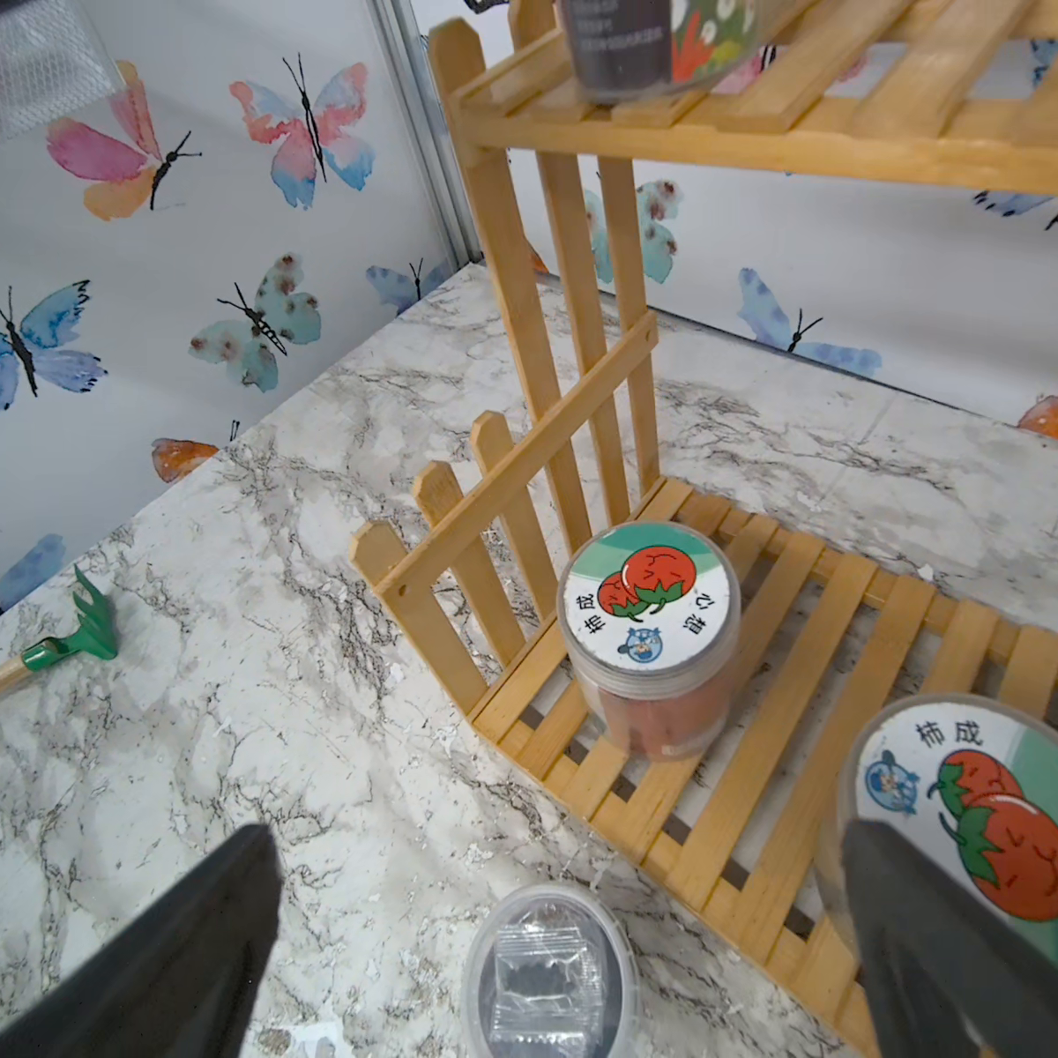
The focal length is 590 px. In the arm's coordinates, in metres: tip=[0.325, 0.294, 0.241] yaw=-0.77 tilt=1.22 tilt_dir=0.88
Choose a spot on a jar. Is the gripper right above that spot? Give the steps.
Jar: at (651, 592)
Spot straight below the gripper: (638, 1003)
Offset right in the picture ≈ 0.023 m
Offset up in the picture ≈ 0.135 m
Picture right, in the arm's axes = (cos(yaw), sin(yaw)) = (cos(-0.77), sin(-0.77)) = (0.718, -0.696)
Picture up, in the arm's axes = (-sin(yaw), cos(yaw)) = (0.696, 0.718)
Move = offset right × picture right + offset up × picture up = 0.023 × (0.718, -0.696) + 0.135 × (0.696, 0.718) = (0.110, 0.081) m
New position = tip + move = (0.325, 0.294) + (0.110, 0.081) = (0.435, 0.375) m
Length of the move = √(0.110² + 0.081²) = 0.137 m
Lined up (within 0.02 m)? 0.137 ≥ 0.02, so no
